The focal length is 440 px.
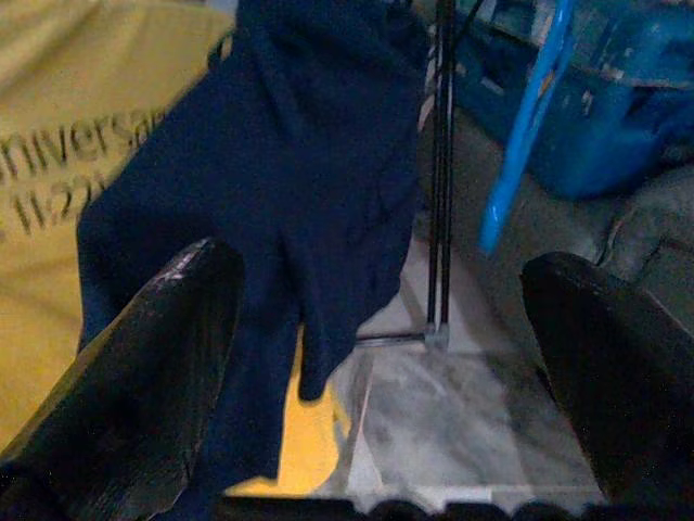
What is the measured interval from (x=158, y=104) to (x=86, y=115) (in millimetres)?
51

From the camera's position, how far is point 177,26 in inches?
12.74

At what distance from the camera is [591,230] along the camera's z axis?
69.6 centimetres

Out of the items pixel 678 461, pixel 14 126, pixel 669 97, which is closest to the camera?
pixel 678 461

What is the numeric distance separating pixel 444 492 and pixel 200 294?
81.8 cm

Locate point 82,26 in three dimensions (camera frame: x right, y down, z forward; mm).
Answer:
(-170, -147, 281)

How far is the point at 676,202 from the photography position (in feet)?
1.962

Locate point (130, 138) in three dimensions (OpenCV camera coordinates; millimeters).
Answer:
(-161, -86, 324)

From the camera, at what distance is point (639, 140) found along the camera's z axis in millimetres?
627

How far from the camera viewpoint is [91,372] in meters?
0.059

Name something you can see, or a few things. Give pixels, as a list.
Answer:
- navy garment (304, 173)

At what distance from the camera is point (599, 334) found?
0.242 ft

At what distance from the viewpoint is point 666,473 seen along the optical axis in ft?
0.198

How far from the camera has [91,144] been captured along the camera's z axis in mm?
308

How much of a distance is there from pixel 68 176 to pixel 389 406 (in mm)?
742

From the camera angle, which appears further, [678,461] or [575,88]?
[575,88]

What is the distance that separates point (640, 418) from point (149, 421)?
7.1cm

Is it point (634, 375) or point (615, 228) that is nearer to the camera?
point (634, 375)
